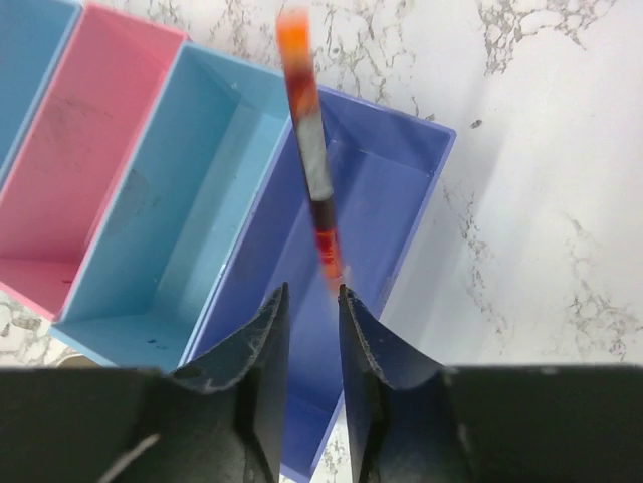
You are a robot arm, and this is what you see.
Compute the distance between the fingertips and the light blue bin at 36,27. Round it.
roughly 0.28 meters
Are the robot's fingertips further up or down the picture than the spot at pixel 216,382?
up
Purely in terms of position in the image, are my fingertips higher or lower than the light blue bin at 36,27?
lower
